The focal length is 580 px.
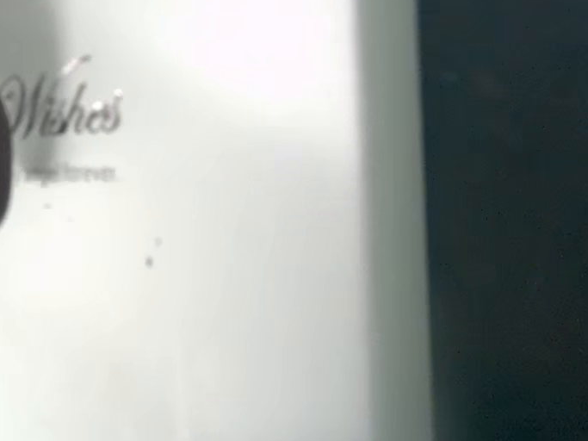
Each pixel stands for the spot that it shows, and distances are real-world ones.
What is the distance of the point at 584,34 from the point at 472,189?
2.2 centimetres

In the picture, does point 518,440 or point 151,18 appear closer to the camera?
point 151,18

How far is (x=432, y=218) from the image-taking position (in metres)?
0.093

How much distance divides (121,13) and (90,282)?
0.030 m

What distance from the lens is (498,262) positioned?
92mm

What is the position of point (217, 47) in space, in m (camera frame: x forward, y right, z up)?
(0.063, -0.008, 0.017)

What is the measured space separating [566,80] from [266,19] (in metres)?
0.044

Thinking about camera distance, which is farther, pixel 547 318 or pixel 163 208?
pixel 547 318

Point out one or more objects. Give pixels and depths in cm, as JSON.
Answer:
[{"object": "mint-green jewelry box", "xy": [150, 15], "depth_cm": 6.4}]

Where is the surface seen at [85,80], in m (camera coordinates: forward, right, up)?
(0.067, -0.025, 0.016)

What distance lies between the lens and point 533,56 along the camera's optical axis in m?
0.090

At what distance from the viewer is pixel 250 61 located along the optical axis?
6.2cm

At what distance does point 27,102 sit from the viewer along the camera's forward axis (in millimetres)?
69

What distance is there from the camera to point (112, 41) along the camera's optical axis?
66 mm

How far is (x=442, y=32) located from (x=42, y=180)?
5.9 cm

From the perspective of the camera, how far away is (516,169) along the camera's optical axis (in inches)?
3.58

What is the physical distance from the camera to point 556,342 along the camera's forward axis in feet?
0.299

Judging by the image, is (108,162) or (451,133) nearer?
(108,162)
